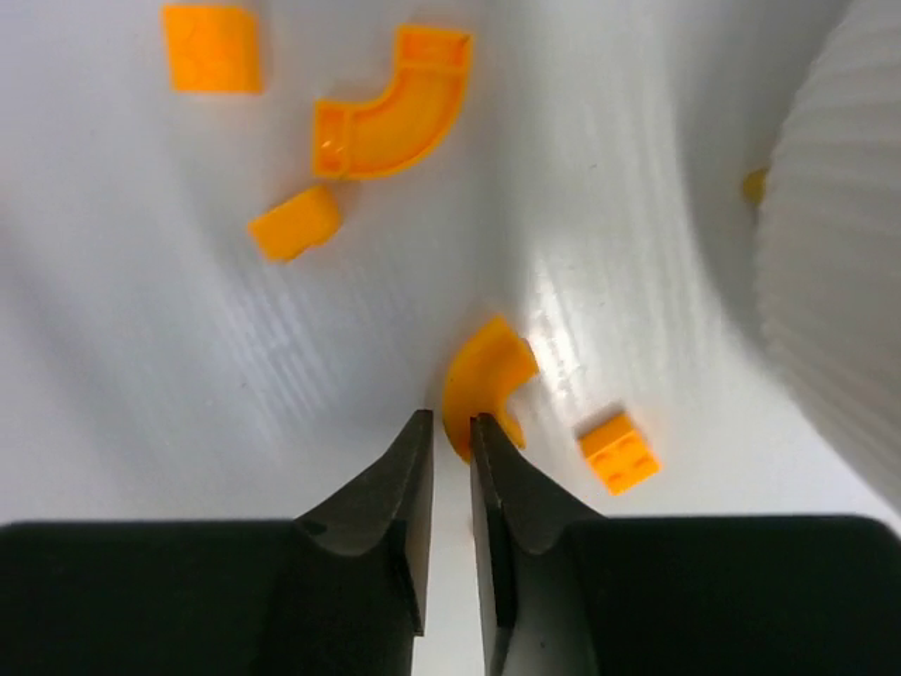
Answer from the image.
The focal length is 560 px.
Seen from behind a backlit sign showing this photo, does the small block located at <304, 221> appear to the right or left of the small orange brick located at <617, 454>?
Right
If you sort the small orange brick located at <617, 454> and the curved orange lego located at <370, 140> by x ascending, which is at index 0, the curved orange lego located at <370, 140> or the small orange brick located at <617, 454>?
The curved orange lego
